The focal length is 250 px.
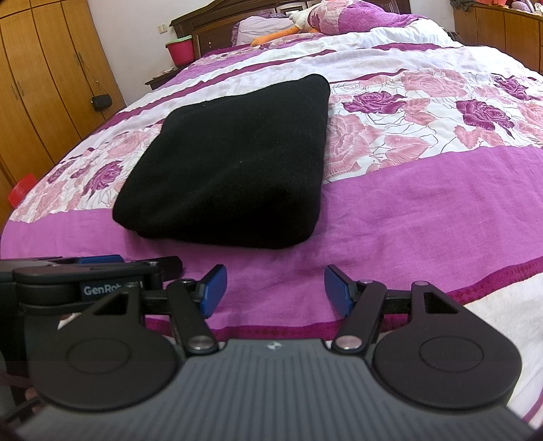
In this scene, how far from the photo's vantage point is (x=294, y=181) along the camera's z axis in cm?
15.2

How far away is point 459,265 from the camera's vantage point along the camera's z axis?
4.78 inches

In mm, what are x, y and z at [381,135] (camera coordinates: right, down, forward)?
(111, -76, 239)

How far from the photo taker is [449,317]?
57mm

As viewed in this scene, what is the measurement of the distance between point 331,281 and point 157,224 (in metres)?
0.141

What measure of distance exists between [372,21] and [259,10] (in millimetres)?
1314

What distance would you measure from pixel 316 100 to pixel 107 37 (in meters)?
2.980

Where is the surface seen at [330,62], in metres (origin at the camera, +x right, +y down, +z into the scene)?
(0.122, -0.322, 0.480)

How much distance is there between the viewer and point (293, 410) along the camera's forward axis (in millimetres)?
33

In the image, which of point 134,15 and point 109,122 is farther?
point 134,15

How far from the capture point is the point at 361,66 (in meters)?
0.430

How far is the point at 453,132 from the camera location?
0.214 meters

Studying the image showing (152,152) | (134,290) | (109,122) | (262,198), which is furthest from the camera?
(109,122)

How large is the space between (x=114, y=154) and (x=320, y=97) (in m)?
0.401

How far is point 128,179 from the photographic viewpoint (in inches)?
8.21

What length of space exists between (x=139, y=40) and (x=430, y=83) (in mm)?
2692

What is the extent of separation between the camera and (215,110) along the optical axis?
254 millimetres

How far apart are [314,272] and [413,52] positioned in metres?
0.619

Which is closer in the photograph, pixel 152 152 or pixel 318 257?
pixel 318 257

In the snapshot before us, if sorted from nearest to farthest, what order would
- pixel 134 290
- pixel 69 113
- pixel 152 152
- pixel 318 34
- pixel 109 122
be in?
pixel 134 290 → pixel 152 152 → pixel 109 122 → pixel 318 34 → pixel 69 113

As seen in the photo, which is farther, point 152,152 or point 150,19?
point 150,19

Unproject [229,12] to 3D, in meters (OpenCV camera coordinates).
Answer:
(-0.394, -1.692, 1.652)

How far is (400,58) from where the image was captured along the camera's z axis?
0.418m
